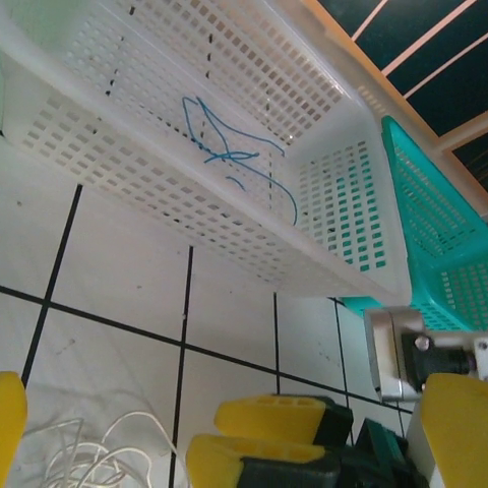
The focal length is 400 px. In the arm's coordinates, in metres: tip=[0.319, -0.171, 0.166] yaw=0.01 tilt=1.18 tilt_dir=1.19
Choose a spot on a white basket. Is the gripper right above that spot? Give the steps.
White basket: pixel (100, 73)
Spot straight below the gripper: (1, 445)
Error right in the picture ≈ -0.002 m
Error up in the picture ≈ 0.277 m
Picture right, in the arm's axes = (cos(yaw), sin(yaw)) = (cos(0.01), sin(0.01)) = (1.000, 0.010)
Picture up, in the arm's axes = (-sin(yaw), cos(yaw)) = (-0.010, 1.000)
Move = error right * picture right + error up * picture up = -0.002 * (1.000, 0.010) + 0.277 * (-0.010, 1.000) = (-0.005, 0.277) m
New position = tip + move = (0.319, -0.171) + (-0.005, 0.277) = (0.314, 0.106) m
Distance to move = sqrt((-0.005)^2 + 0.277^2) = 0.277 m
Lined up (within 0.02 m)? 0.277 >= 0.02, so no
